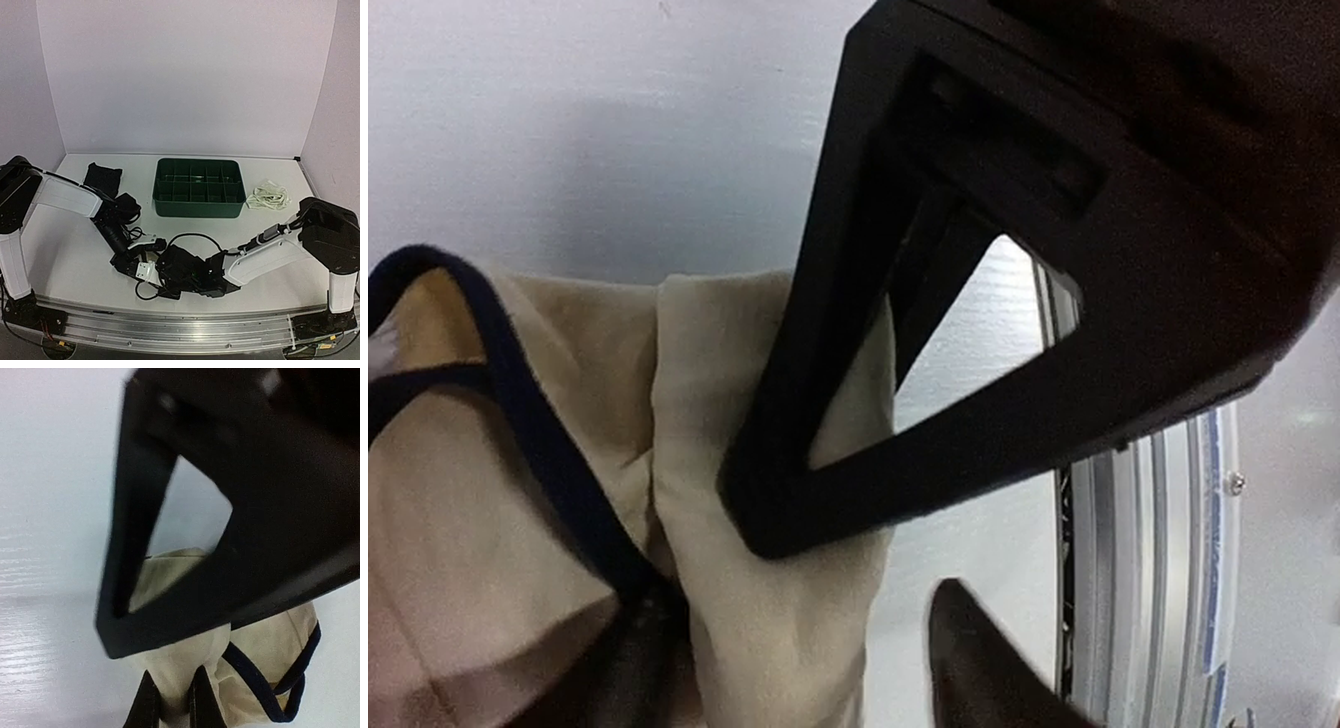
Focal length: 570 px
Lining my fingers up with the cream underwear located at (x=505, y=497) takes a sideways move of two inches left.
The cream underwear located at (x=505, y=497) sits three inches from the camera.
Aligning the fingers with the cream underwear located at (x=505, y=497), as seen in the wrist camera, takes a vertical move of one inch up.
